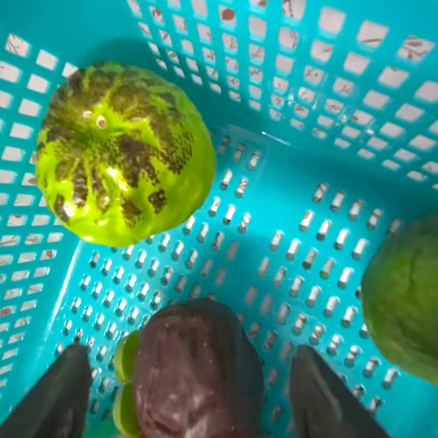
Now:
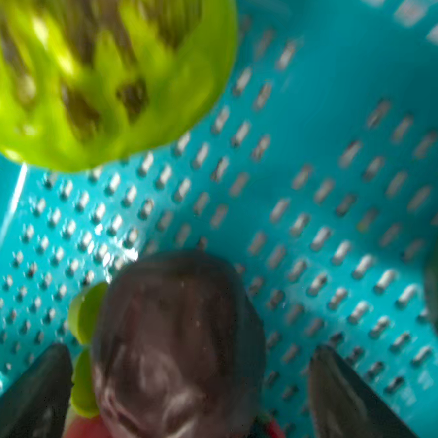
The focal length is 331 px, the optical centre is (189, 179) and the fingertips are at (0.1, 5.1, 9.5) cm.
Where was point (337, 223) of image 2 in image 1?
[307, 273]
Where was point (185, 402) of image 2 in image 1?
[200, 401]
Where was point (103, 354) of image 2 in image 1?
[141, 379]
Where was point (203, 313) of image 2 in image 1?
[209, 337]
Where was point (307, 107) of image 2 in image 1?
[278, 194]
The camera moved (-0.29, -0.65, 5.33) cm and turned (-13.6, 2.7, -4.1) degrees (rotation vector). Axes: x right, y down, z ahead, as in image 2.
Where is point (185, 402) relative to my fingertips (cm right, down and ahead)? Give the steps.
Match in image 1: (200, 401)
Lens distortion: small
Without the rotation = (200, 401) rotated by (13.6, -2.7, 4.1) degrees = (173, 301)
Shift in y = 301 - 402 = -101 px
Pixels from centre = 301 - 179 = 122 px
Depth = (focal length * move down - pixels from centre * move ahead) / shift = (331 * (-0.65) - 122 * 5.33) / (-101) = (-215.15 - 650.26) / (-101) = -865.41 / (-101) = 8.6 cm
Right of the camera: about -0.1 cm
Down from the camera: about 5.4 cm
Offset = (right, down, depth) - fingertips = (-0.1, 5.4, 8.6) - (0.1, 5.1, 9.5) = (-0.2, 0.3, -0.9) cm
Would closing now pinch that exact spot? yes
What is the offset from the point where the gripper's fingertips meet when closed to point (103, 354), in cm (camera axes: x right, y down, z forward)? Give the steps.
Match in image 1: (141, 379)
Lens distortion: small
Without the rotation = (141, 379) rotated by (13.6, -2.7, 4.1) degrees = (120, 281)
Shift in y = 281 - 354 = -73 px
Pixels from centre = 281 - 179 = 102 px
Depth = (focal length * move down - pixels from centre * move ahead) / shift = (331 * (-0.65) - 102 * 5.33) / (-73) = (-215.15 - 543.66) / (-73) = -758.81 / (-73) = 10.4 cm
Right of the camera: about -2.7 cm
Down from the camera: about 5.1 cm
Offset = (right, down, depth) - fingertips = (-2.7, 5.1, 10.4) - (0.1, 5.1, 9.5) = (-2.8, 0.0, 0.9) cm
Would closing now pinch that exact spot? maybe
